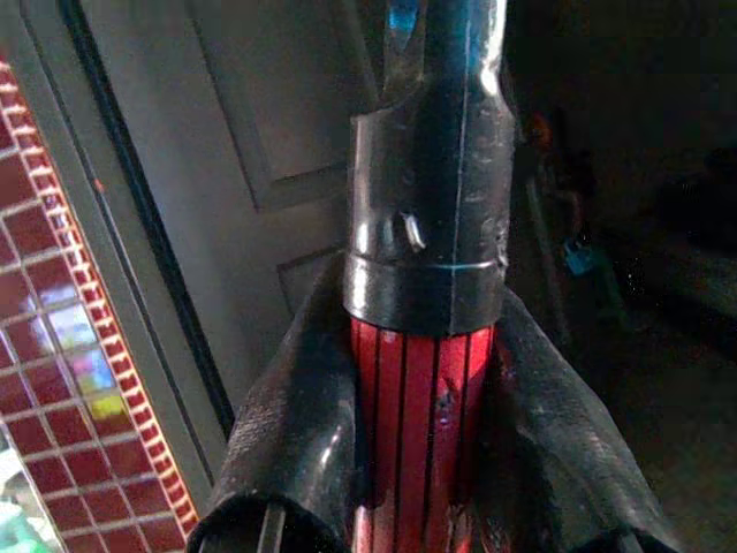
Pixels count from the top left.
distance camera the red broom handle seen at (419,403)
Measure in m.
roughly 0.063 meters
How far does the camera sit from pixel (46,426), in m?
roughly 0.529 meters
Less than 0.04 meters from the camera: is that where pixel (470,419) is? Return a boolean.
false
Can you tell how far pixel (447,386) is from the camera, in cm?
roughly 6.2 centimeters
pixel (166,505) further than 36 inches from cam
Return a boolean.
false
